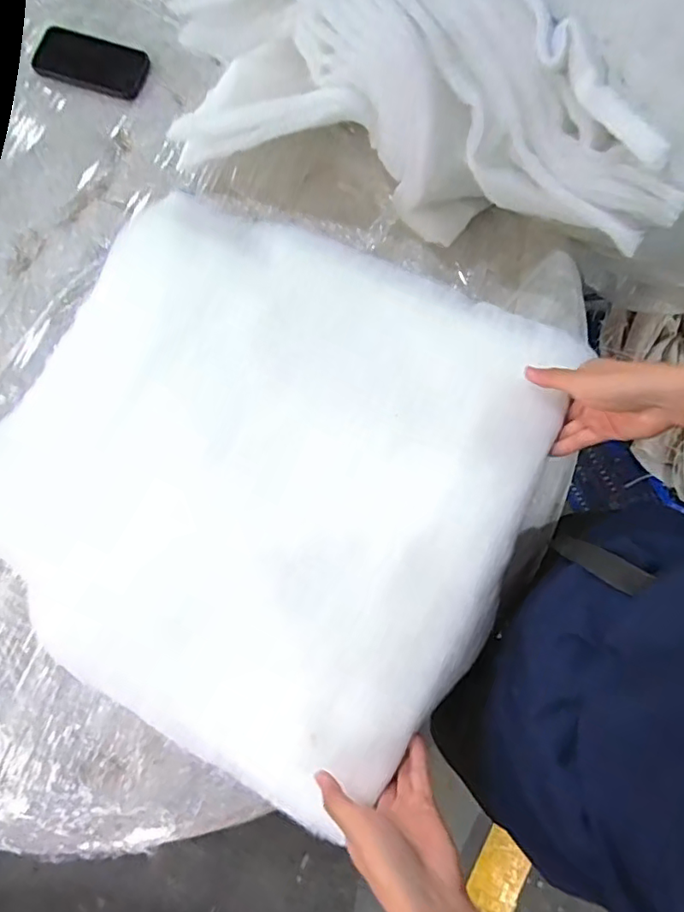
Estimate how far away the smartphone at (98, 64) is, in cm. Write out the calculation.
Opposite edges: (36, 47), (146, 80)
Actual span across the view ≈ 15.5 cm
Span in pixels = √((146 − 36)² + (80 − 47)²) = 115 px
Focal length ≈ 550 px
Depth = focal length × actual span / span in pixels = 550 × 15.5 / 115 = 74.1 cm
